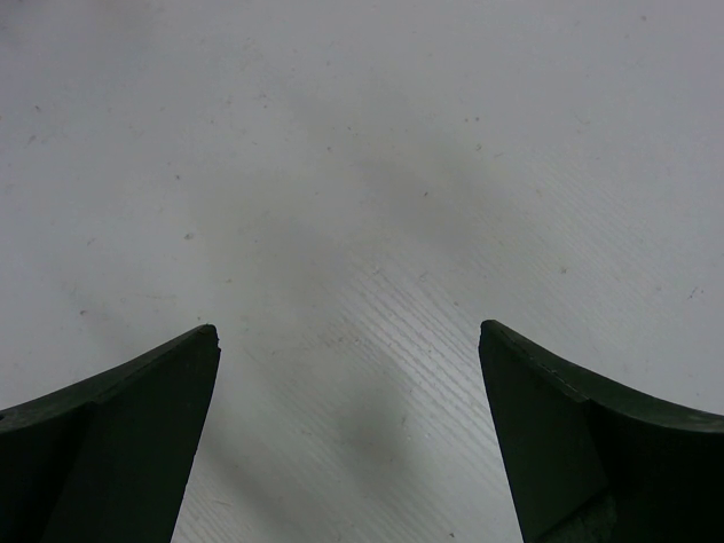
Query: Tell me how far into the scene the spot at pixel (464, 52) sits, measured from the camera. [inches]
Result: roughly 10.9in
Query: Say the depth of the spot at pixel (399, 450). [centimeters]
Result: roughly 21.7cm
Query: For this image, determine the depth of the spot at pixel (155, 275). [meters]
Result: roughly 0.231m
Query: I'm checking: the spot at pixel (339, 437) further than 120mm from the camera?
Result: yes
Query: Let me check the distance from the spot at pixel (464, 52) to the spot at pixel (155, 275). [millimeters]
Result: roughly 223mm
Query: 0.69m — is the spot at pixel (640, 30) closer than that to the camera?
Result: yes
